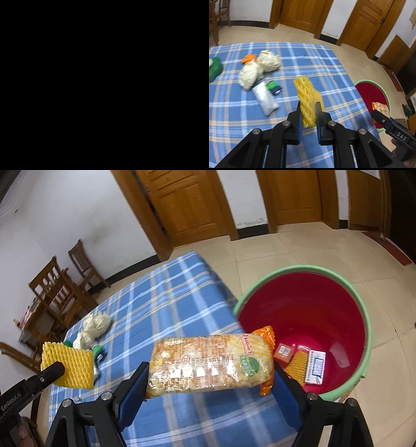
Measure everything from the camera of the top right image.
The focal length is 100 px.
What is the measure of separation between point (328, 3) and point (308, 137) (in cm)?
173.6

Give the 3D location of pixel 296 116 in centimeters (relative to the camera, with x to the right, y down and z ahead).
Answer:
(-1.5, 3.0, 8.9)

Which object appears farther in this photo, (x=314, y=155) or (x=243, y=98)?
(x=243, y=98)

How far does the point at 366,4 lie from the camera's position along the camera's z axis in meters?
1.22

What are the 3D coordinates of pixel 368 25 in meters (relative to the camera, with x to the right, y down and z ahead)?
(1.195, -1.221, 1.600)

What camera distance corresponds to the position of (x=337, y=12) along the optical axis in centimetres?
129.6

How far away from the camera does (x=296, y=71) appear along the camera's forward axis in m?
0.29

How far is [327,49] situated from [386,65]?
2.51m

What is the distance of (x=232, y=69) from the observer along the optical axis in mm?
222

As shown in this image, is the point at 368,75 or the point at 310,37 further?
the point at 310,37

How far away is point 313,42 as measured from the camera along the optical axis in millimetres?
1591

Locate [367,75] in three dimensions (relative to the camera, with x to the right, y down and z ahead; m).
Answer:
(0.922, -0.142, 1.495)

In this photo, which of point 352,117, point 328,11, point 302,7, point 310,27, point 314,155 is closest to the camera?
point 314,155

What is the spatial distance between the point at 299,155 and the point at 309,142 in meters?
0.04

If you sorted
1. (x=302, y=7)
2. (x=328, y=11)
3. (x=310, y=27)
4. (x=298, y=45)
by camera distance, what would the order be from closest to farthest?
(x=298, y=45) < (x=328, y=11) < (x=302, y=7) < (x=310, y=27)

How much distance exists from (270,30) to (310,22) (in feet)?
2.60

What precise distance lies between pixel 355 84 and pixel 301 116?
1.146 ft

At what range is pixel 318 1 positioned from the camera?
52.00 inches

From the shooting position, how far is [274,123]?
7.25 inches

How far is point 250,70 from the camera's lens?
19.1 cm

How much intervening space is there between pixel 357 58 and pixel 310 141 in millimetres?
1913

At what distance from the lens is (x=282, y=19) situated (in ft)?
5.48
